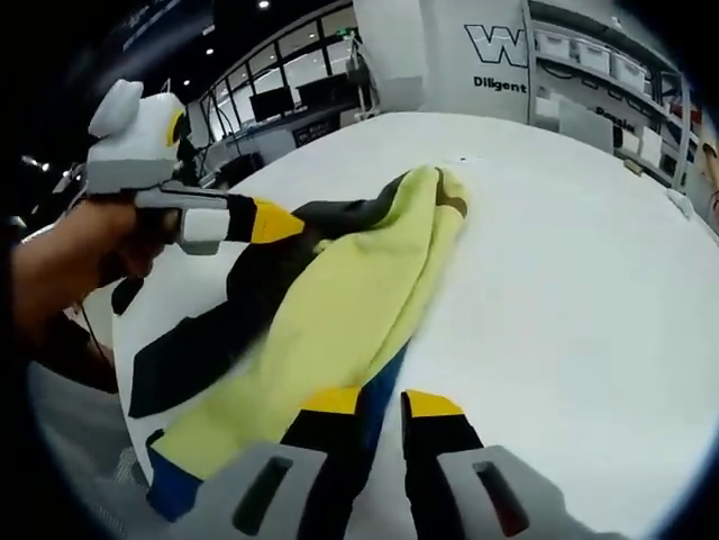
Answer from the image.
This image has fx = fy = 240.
Seen from the camera, the spot at 229,218 lies at a depth of 0.123 metres.
The z-distance from the camera to the spot at 345,331 is 0.131 metres.
The estimated depth of the white table located at 562,315 from the camera is 0.134 metres.
Of the spot at 303,480 and the spot at 403,213, the camera is closer to the spot at 303,480.
The spot at 314,377 appears at a camera distance of 0.114 metres.
The camera's distance to the spot at 180,216 comes out to 0.103 metres.
